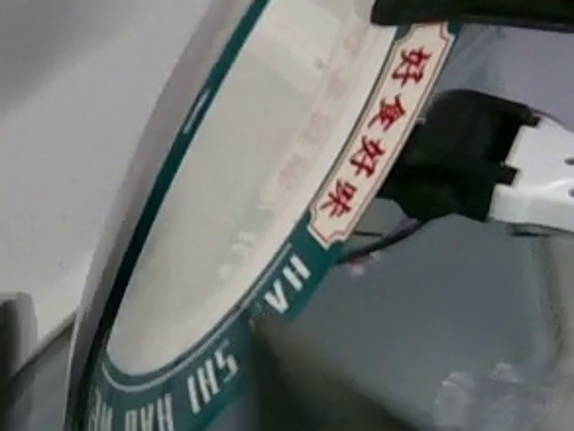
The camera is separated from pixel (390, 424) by 91 mm.
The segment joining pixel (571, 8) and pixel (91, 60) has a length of 289 mm.
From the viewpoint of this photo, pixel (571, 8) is 263 mm away.
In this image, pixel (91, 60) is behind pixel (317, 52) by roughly 228 mm.
